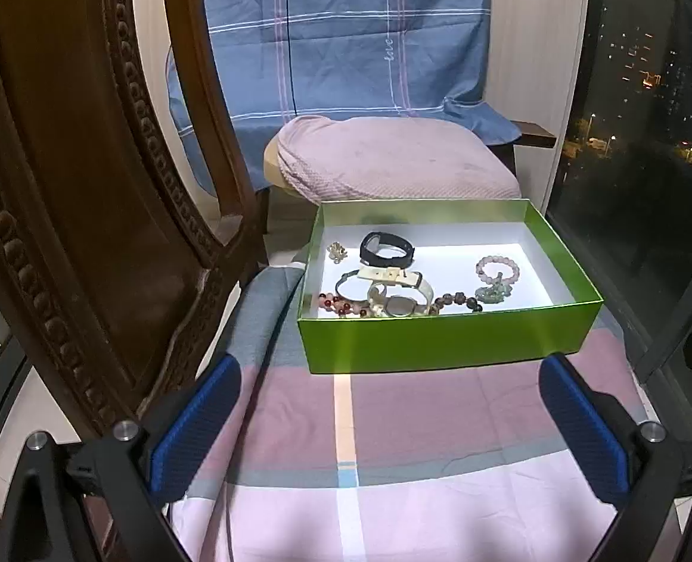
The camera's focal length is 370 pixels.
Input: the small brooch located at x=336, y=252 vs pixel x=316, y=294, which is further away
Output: small brooch located at x=336, y=252
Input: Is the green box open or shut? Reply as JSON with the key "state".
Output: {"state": "open"}
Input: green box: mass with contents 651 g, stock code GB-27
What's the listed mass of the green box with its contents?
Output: 651 g
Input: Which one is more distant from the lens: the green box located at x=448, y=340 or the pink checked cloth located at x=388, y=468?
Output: green box
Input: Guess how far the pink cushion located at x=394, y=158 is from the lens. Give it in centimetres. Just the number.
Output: 53.2
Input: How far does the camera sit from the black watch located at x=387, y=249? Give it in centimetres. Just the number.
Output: 46.6
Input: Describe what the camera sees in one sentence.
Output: A shallow tray of watches, beaded bracelets and other small jewelry sits on a striped cloth between the gripper's fingers, with carved dark wood on the left and a window showing the night outside on the right.
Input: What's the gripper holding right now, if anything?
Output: The gripper isn't holding anything.
